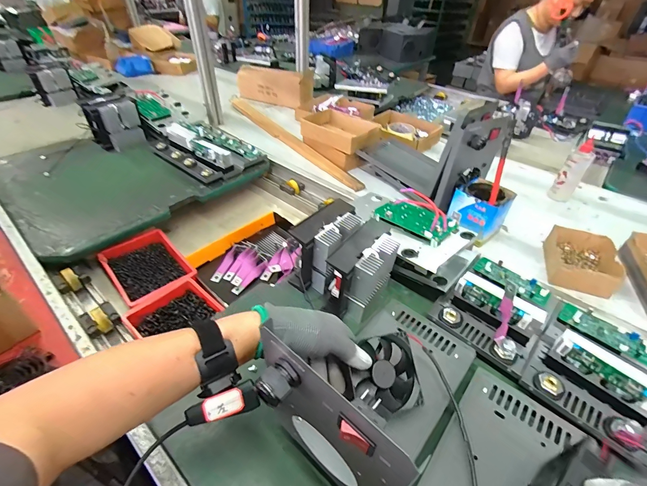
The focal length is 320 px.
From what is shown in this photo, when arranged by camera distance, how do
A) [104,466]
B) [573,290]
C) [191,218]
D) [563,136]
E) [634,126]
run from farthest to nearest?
[563,136]
[634,126]
[191,218]
[573,290]
[104,466]

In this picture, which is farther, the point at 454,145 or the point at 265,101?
the point at 265,101

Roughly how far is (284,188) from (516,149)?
2.684 feet

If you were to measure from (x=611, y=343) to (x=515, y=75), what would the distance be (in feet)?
4.802

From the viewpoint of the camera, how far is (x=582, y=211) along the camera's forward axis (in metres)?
0.810

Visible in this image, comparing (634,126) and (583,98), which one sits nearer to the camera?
(634,126)

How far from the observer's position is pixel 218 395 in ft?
1.047

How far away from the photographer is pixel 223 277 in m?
0.689

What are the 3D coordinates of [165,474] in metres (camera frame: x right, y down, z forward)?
(-0.183, 0.268, 0.368)

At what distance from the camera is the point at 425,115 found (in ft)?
4.870

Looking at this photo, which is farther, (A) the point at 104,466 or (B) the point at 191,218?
(B) the point at 191,218

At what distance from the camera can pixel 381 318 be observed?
51.2 cm

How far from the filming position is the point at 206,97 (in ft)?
3.579

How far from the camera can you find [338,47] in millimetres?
1993

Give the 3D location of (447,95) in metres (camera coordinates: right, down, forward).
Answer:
(0.616, -0.729, 1.574)

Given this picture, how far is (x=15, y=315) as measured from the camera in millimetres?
474

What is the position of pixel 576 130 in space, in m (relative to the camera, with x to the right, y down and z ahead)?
(0.925, -0.411, 1.161)

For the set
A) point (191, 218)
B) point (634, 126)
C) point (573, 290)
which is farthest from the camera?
point (634, 126)

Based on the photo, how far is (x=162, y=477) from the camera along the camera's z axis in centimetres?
36.5

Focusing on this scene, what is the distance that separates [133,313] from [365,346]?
41.4 centimetres

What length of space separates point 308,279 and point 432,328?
0.221m

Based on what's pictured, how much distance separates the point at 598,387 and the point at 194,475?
0.534 m

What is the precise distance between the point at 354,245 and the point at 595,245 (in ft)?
1.767
